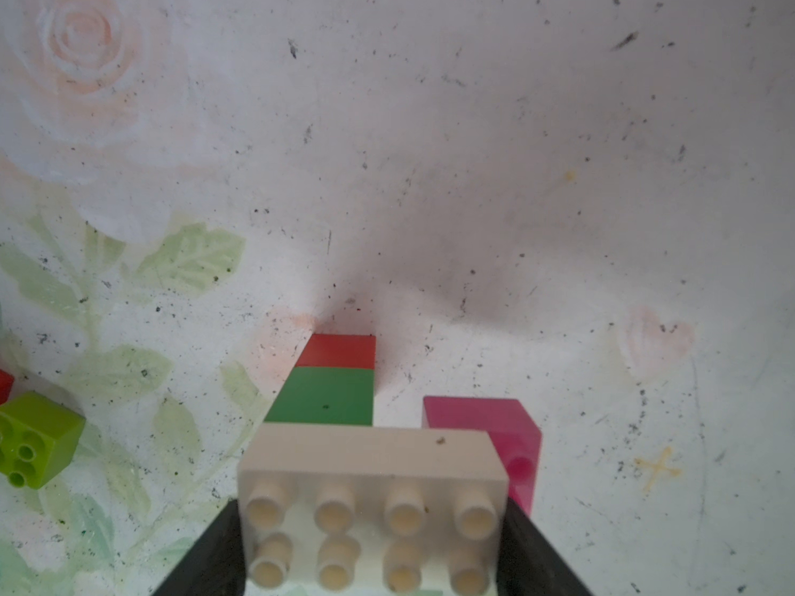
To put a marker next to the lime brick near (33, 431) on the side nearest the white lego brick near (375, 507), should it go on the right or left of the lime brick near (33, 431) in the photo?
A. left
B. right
B.
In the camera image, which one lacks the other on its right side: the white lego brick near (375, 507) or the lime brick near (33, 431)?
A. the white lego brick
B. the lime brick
A.
